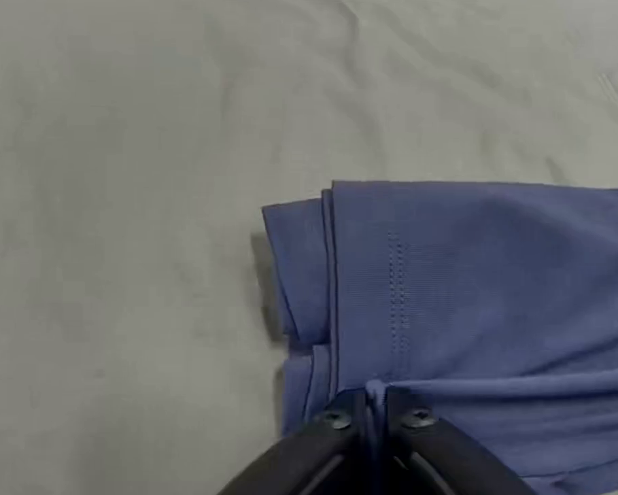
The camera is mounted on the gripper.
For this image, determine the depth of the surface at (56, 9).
about 29.8cm
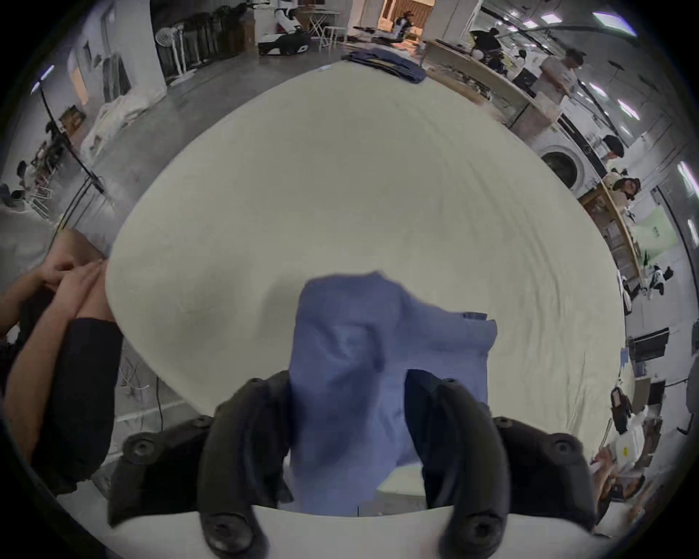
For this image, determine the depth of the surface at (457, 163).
about 32.7cm
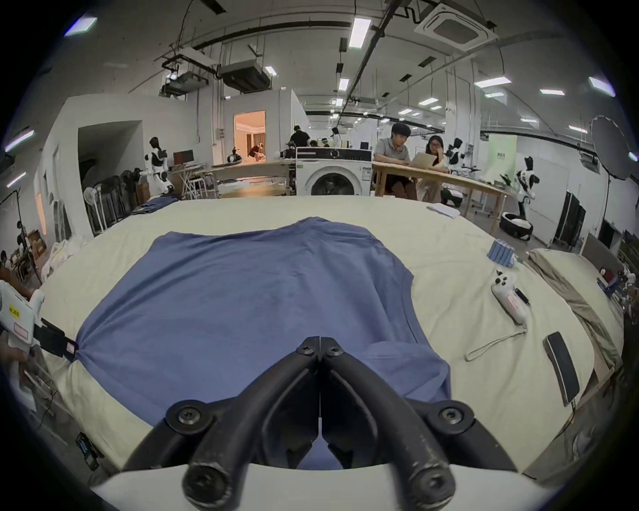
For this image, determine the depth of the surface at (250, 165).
about 138.4cm
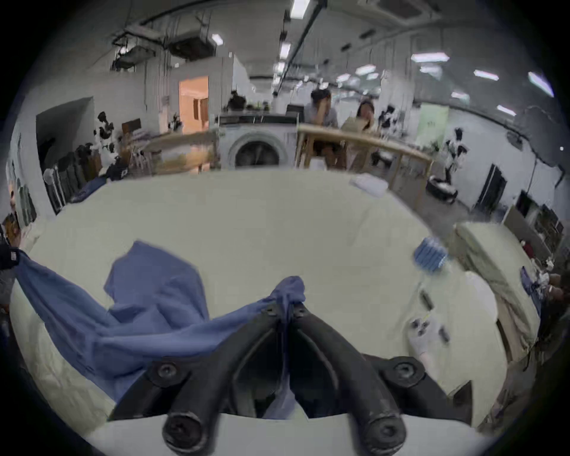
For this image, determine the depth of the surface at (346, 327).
about 23.2cm
